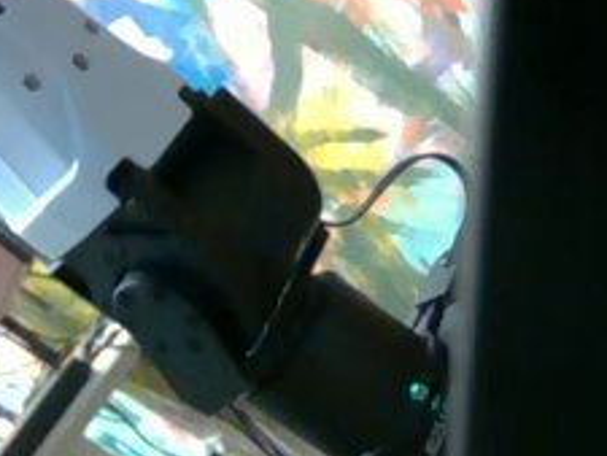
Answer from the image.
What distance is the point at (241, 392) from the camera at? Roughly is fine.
33 centimeters

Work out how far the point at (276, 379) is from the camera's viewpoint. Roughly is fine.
33 centimeters

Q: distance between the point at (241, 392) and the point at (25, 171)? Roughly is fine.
10 centimeters

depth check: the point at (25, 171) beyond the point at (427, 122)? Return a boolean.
false

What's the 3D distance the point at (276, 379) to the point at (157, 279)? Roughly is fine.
6 centimeters

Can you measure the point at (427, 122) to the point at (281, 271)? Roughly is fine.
84 centimeters

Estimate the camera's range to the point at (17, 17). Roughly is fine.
30 centimeters

